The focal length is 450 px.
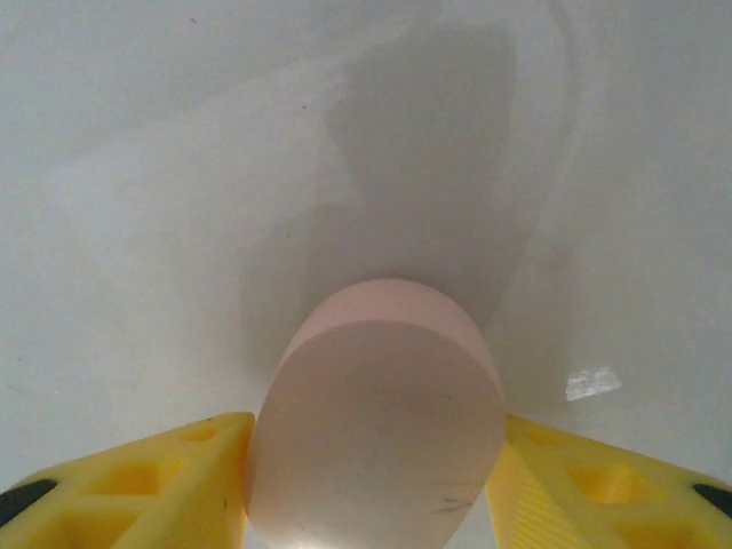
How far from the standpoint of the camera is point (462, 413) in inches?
2.74

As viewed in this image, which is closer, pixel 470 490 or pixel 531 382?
pixel 470 490

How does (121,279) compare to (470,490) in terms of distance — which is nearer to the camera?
(470,490)

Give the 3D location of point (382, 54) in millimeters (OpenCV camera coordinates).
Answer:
(3, -38, 77)

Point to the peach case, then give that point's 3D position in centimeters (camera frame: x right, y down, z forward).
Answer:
(378, 424), at (0.2, 2.3, 6.9)

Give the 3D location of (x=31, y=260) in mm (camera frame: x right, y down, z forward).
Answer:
(-74, -3, 99)

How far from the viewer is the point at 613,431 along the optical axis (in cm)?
9.8

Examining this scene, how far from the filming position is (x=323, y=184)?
0.283ft

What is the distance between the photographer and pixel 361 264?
91mm

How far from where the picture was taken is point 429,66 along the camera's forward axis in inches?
3.03

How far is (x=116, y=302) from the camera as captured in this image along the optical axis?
0.10 m

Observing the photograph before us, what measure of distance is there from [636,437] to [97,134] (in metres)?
0.13

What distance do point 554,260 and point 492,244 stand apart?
0.040ft

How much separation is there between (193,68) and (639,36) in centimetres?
7.6

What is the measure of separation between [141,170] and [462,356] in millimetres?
71

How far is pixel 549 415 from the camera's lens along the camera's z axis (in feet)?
0.32

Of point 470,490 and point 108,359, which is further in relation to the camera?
point 108,359

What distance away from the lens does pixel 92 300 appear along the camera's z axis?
0.10 meters
